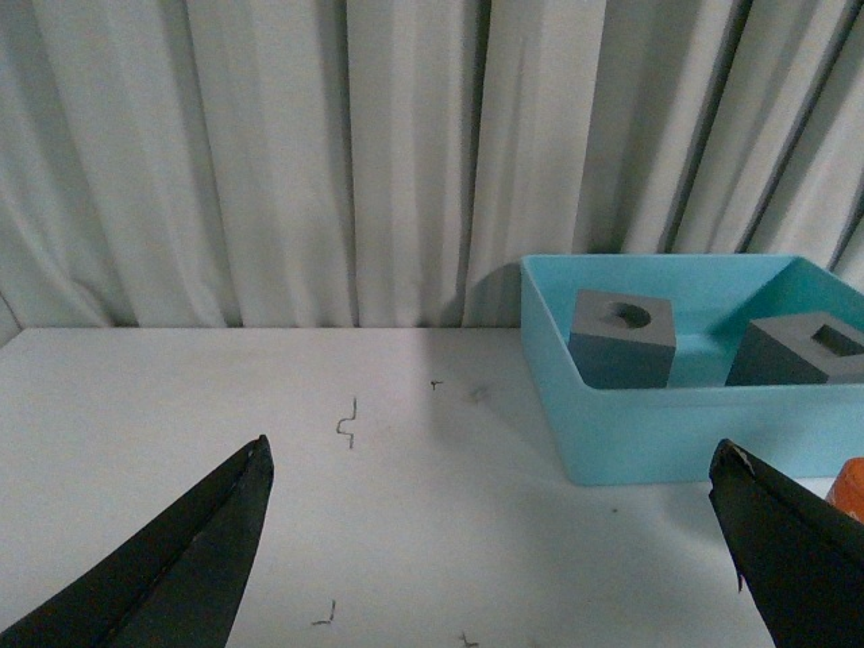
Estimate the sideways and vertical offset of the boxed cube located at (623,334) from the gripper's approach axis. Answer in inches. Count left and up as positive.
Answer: [-6.2, -6.6]
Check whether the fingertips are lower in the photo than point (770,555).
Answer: no
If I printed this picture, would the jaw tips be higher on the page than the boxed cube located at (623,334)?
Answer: no
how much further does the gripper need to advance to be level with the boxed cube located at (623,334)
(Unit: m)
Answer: 0.327
